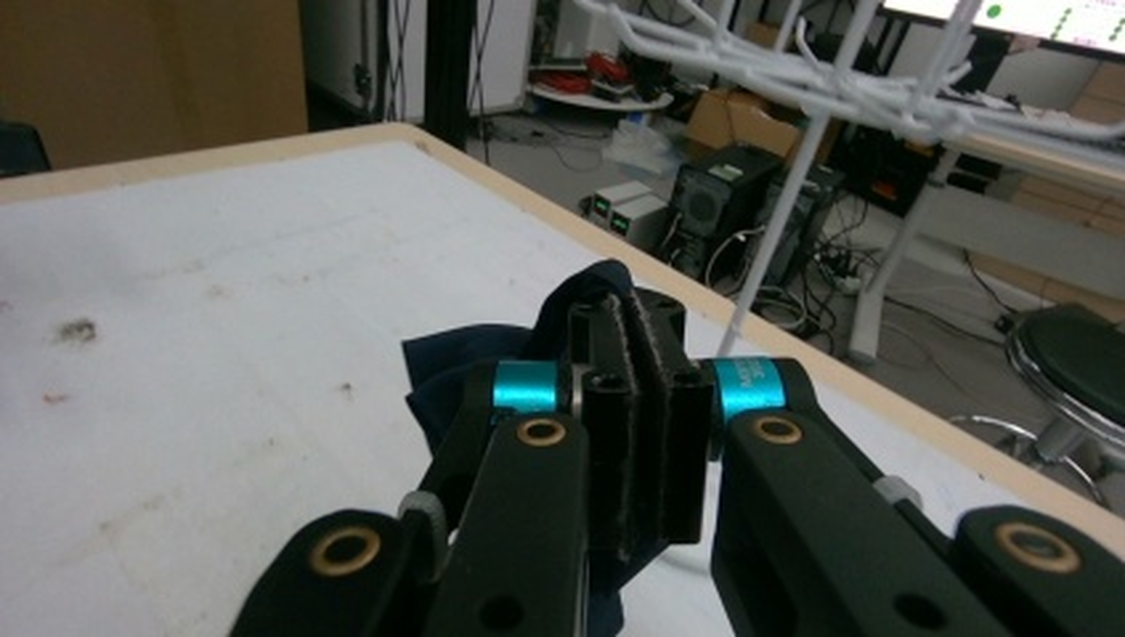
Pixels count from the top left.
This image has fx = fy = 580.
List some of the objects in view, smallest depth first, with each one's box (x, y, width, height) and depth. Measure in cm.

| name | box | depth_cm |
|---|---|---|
| white desk | [0, 125, 1125, 509] | 32.8 |
| black round stool | [950, 305, 175, 202] | 92.8 |
| white desk | [849, 135, 276, 229] | 148.4 |
| cardboard box | [0, 0, 308, 167] | 150.3 |
| cardboard box | [685, 88, 156, 77] | 251.4 |
| white desk | [531, 85, 143, 29] | 279.0 |
| cardboard box | [746, 21, 34, 27] | 280.4 |

